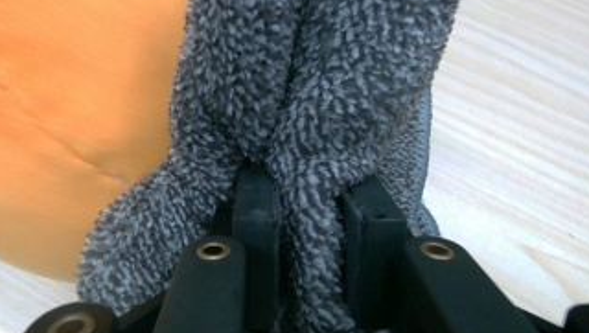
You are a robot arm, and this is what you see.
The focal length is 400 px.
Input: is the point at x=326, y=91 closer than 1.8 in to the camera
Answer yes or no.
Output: no
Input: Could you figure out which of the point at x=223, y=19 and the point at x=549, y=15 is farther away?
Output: the point at x=549, y=15
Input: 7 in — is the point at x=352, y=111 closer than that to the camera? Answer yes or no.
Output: yes
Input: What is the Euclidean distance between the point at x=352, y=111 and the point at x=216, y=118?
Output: 1.1 in
